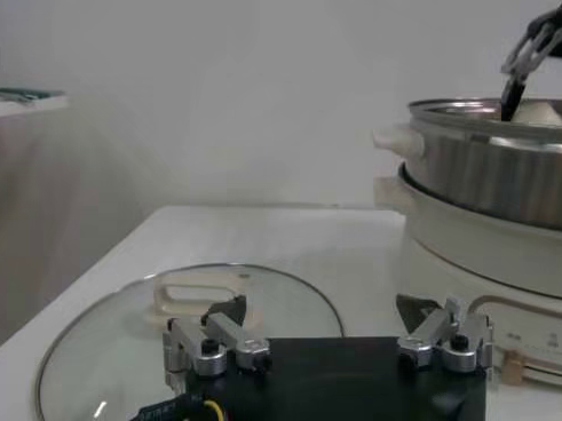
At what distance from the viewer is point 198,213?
27.80 inches

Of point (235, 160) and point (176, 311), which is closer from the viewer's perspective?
point (176, 311)

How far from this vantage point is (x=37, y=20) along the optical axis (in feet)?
2.186

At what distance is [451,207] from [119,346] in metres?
0.340

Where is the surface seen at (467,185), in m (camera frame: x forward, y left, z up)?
(0.300, -0.154, 0.020)

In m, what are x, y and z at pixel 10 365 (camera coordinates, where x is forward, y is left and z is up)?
(0.360, 0.250, -0.144)

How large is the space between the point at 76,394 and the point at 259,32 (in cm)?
56.3

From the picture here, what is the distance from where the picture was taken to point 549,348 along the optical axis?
288 mm

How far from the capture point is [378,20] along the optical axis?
23.67 inches

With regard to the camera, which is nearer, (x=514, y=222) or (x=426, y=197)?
(x=514, y=222)

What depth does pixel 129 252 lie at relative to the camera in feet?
1.862

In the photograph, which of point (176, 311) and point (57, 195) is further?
point (57, 195)

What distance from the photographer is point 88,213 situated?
78.7 centimetres

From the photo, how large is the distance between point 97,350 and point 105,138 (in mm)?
472

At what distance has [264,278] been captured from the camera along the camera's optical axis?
0.482 meters

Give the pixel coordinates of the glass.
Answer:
(105, 356)

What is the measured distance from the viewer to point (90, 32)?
0.663 meters

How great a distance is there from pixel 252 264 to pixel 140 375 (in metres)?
0.217
